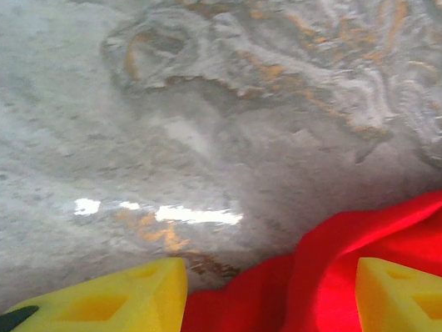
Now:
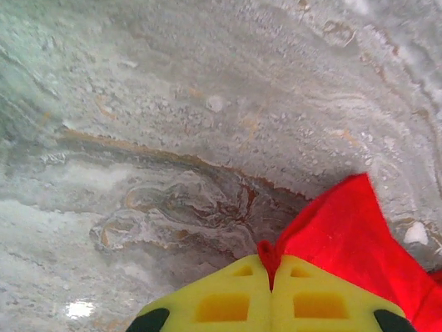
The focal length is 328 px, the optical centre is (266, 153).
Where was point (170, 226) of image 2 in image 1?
[252, 54]
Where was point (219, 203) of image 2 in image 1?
[343, 19]
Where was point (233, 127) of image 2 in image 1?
out of view
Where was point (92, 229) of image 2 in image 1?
[106, 43]
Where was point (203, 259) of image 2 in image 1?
[301, 124]
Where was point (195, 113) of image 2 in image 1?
out of view
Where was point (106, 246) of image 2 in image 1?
[134, 80]
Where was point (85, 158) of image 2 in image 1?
out of view
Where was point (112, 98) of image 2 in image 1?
out of view
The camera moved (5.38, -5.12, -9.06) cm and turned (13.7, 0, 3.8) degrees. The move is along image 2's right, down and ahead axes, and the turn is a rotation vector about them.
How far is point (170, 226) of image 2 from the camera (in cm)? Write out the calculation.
In image 1: (252, 54)
Lens distortion: small
Corrected for the turn = (252, 54) rotated by (-13.7, 0, -3.8) degrees = (249, 136)
Shift in y = 136 - 226 = -90 px
Pixels from centre = 136 - 153 = -17 px
Depth = (focal length * move down - pixels from centre * move ahead) / shift = (328 * (-5.12) - (-17) * (-9.06)) / (-90) = (-1679.36 - 154.02) / (-90) = -1833.38 / (-90) = 20.4 cm
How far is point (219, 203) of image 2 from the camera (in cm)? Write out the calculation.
In image 1: (343, 19)
Lens distortion: small
Corrected for the turn = (343, 19) rotated by (-13.7, 0, -3.8) degrees = (332, 99)
Shift in x = 332 - 219 = 113 px
Pixels from centre = 332 - 266 = 66 px
Depth = (focal length * move right - pixels from centre * move ahead) / shift = (328 * 5.38 - 66 * (-9.06)) / 113 = (1764.64 - (-597.96)) / 113 = 2362.6 / 113 = 20.9 cm
